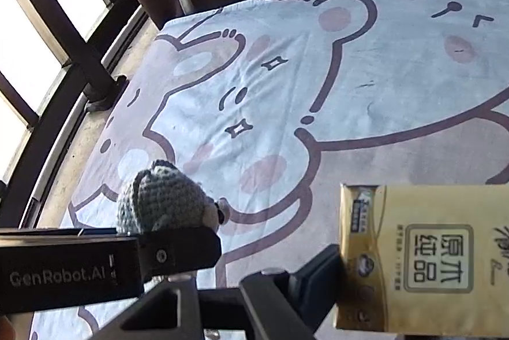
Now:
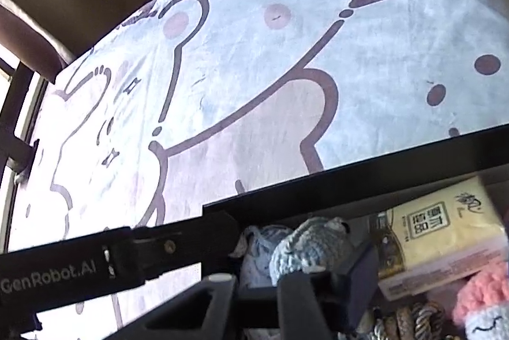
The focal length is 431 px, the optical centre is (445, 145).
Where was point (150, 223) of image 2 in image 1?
[284, 212]
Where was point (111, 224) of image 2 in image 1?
[231, 197]
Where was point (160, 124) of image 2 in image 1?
[313, 114]
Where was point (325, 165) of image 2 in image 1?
out of view
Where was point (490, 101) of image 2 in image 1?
out of view
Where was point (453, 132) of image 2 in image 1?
out of view
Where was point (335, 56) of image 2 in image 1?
out of view
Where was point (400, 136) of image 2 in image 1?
out of view
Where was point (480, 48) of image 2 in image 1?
out of view
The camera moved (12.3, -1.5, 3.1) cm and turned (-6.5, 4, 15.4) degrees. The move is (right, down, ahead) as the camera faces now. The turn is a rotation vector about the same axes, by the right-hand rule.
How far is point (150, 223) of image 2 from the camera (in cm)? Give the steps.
Same point in image 1: (284, 212)
Lens distortion: too large to triangulate
Depth by eye ≈ 32.0 cm
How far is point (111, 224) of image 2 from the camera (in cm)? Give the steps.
Same point in image 1: (231, 197)
Lens distortion: too large to triangulate
Depth by eye ≈ 33.2 cm
